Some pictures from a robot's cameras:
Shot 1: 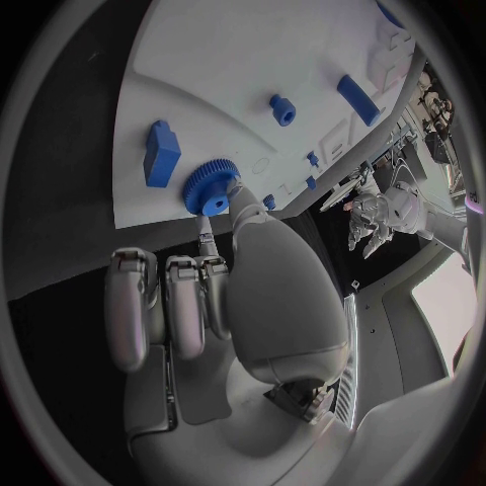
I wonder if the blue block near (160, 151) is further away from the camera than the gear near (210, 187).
nope
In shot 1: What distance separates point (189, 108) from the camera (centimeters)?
approximately 6.1 cm
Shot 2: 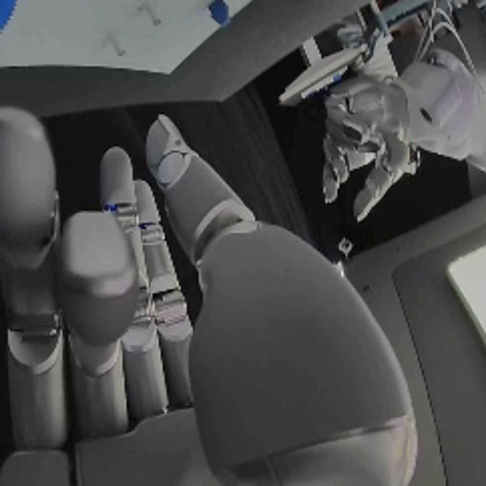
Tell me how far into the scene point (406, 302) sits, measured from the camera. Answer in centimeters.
approximately 213.2 cm
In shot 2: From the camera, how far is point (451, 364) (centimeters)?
approximately 146.4 cm
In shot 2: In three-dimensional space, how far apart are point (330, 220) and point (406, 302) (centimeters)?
approximately 114.2 cm
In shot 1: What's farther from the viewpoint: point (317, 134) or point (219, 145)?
point (317, 134)
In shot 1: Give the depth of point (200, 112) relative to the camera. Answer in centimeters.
approximately 6.6 cm
